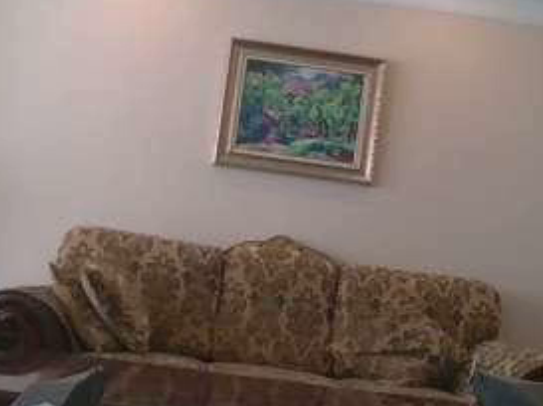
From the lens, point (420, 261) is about 391 cm away.
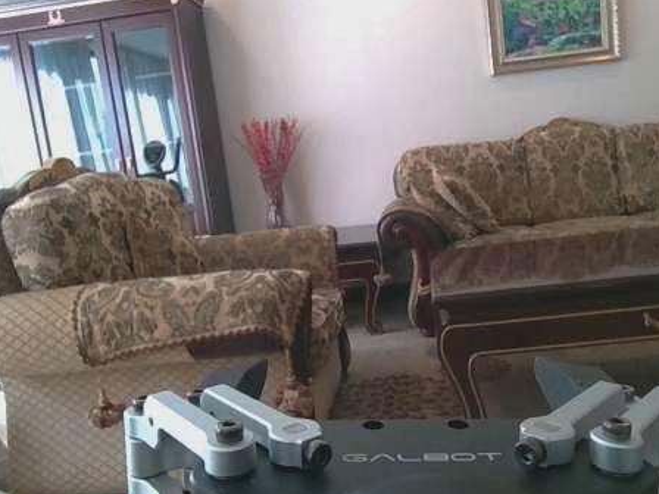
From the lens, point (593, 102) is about 351 cm away.
